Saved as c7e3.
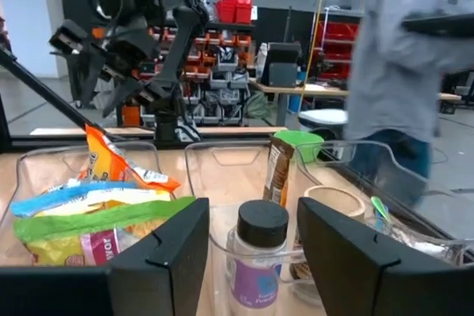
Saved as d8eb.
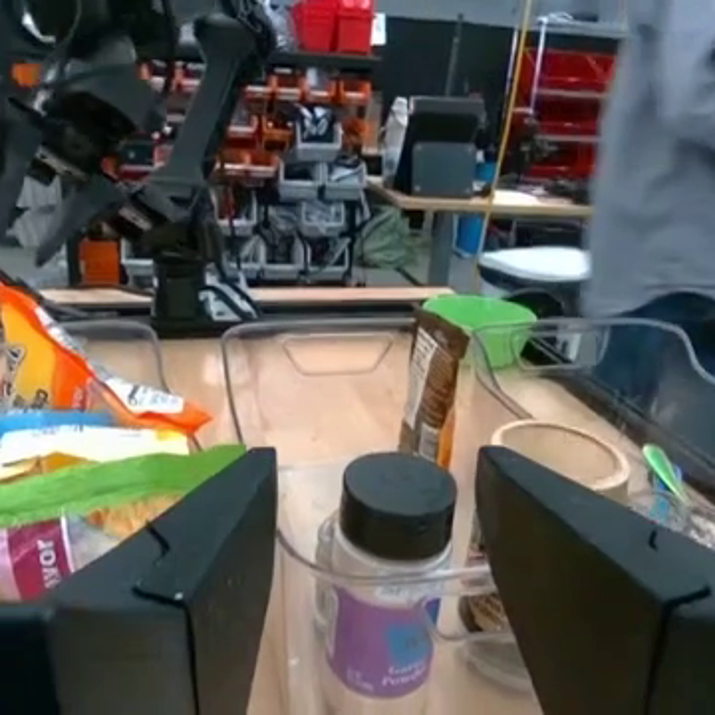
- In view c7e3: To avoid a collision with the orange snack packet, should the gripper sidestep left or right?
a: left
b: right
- b
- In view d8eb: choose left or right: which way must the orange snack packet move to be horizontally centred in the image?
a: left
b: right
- b
